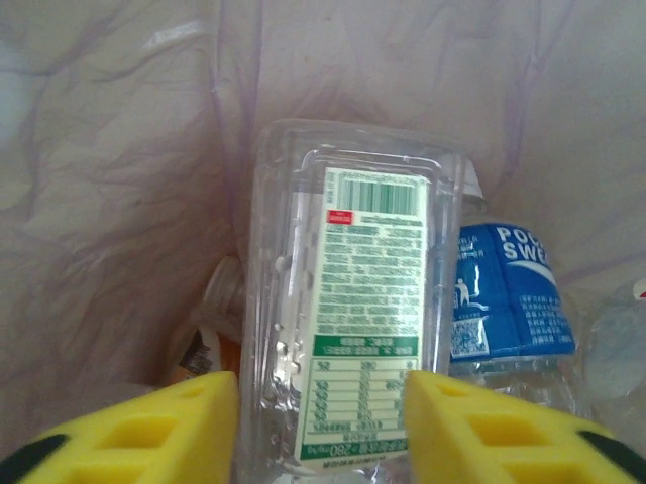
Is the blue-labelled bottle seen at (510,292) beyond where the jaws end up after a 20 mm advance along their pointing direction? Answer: Yes
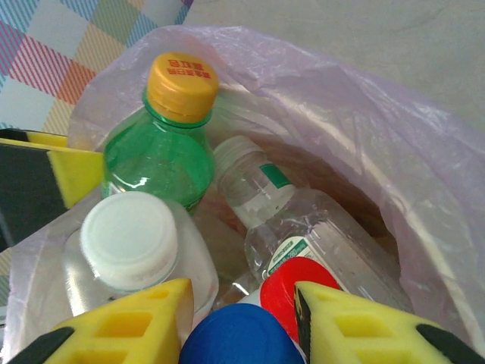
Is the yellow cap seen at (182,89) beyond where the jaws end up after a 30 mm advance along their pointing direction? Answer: Yes
